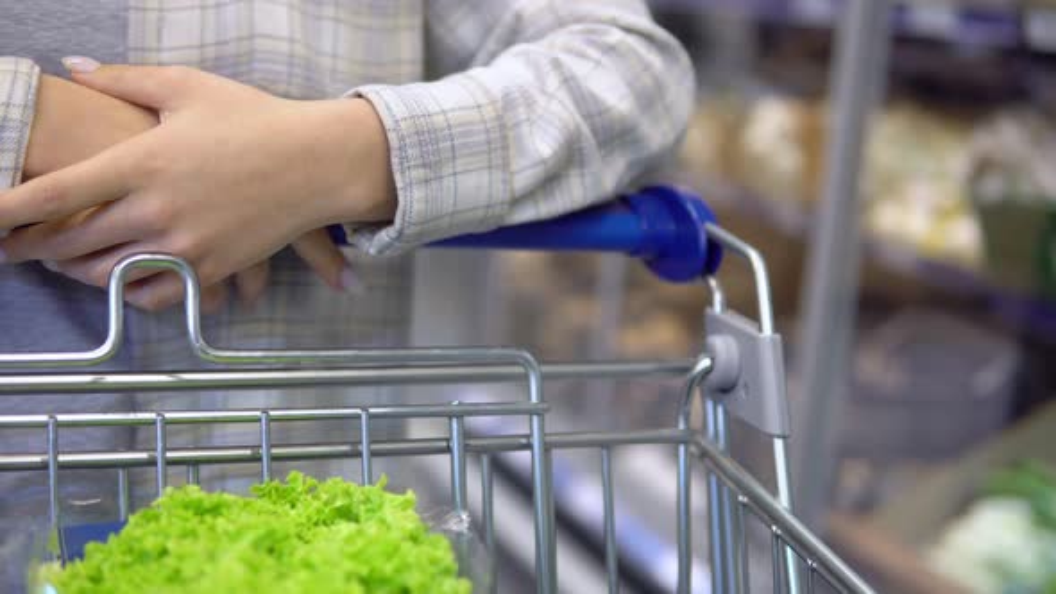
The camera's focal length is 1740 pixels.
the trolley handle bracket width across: 4.3cm
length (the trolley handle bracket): 7.3cm
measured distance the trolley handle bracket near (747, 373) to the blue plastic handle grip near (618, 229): 11.1cm
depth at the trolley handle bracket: 89.9cm
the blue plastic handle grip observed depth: 94.9cm
